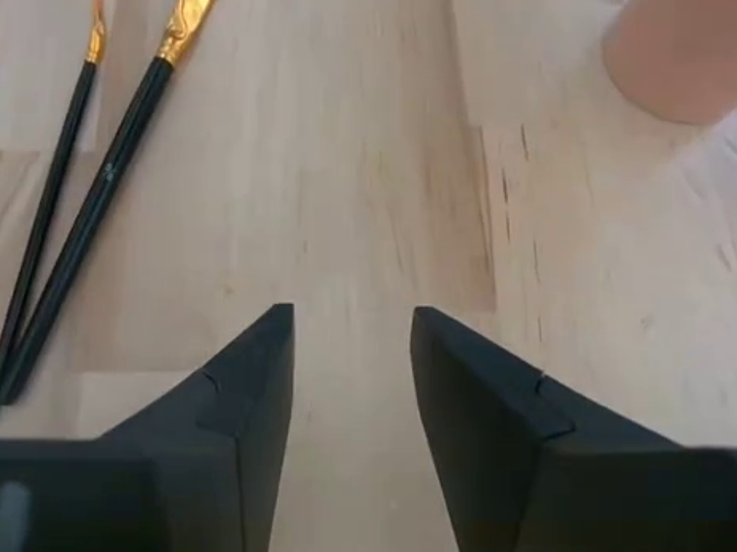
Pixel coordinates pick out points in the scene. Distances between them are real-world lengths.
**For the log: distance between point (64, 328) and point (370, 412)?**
Approximately 10.0 cm.

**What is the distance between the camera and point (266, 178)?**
18.1 cm.

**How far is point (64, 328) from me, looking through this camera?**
15.3 cm or so.

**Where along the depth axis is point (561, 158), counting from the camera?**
The camera is 20.3 cm from point (561, 158).

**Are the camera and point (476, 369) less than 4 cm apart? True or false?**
false

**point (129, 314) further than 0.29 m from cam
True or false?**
false

